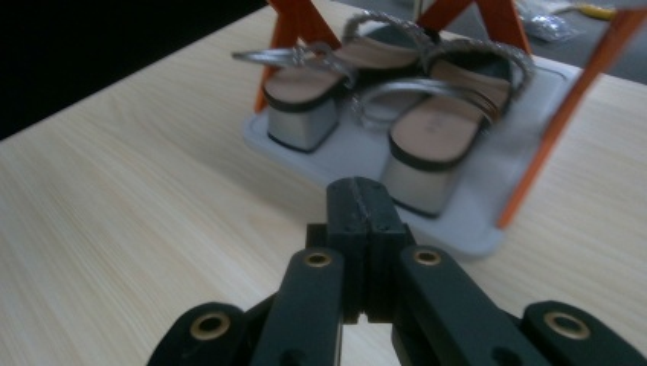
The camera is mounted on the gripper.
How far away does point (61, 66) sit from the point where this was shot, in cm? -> From the viewpoint of this photo, point (61, 66) is 80.0cm away.
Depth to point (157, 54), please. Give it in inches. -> The z-distance from the camera to point (157, 54) is 35.9in.
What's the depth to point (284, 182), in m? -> From where the picture was taken, point (284, 182) is about 0.276m away.
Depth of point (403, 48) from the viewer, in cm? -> In camera coordinates, point (403, 48) has a depth of 35.3cm.
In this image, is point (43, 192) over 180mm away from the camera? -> yep
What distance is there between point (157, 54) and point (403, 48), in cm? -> Measured point to point, point (157, 54) and point (403, 48) are 80.8cm apart.
